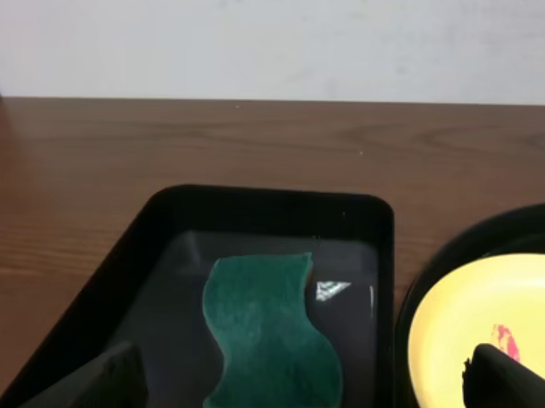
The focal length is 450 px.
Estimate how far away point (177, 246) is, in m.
0.36
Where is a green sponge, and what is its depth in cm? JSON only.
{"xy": [272, 401], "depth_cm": 21.9}
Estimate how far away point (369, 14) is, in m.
0.52
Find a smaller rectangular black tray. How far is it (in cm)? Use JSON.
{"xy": [199, 223], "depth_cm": 37.4}
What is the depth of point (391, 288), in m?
0.29
